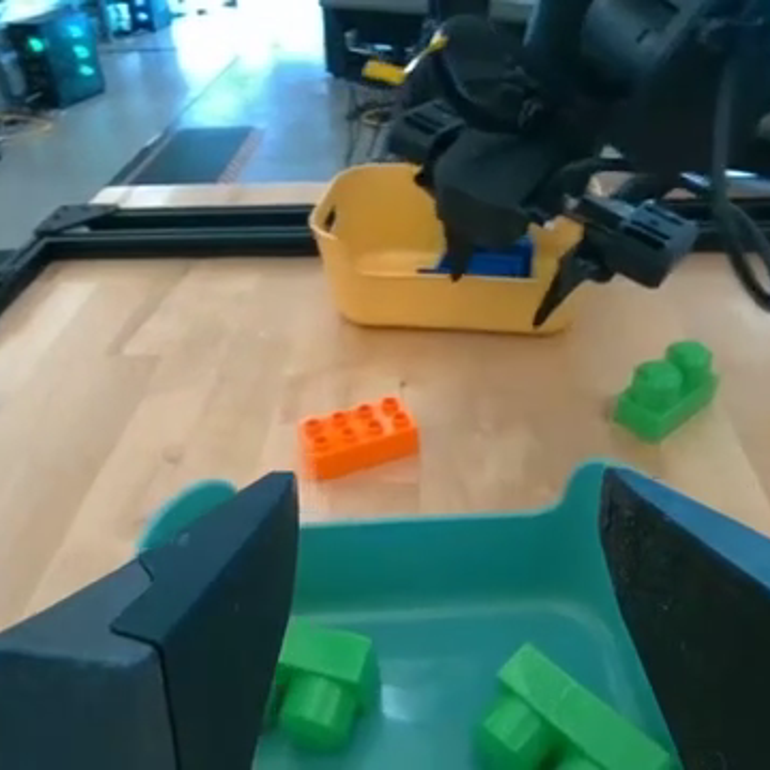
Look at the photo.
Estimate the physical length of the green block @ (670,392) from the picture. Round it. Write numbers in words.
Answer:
seven centimetres
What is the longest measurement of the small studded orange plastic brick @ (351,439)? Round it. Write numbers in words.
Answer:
seven centimetres
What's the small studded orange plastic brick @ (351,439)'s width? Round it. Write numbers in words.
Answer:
three centimetres
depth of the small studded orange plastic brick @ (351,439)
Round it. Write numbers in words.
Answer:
thirty-nine centimetres
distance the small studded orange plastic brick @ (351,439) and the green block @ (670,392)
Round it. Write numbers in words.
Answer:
nineteen centimetres
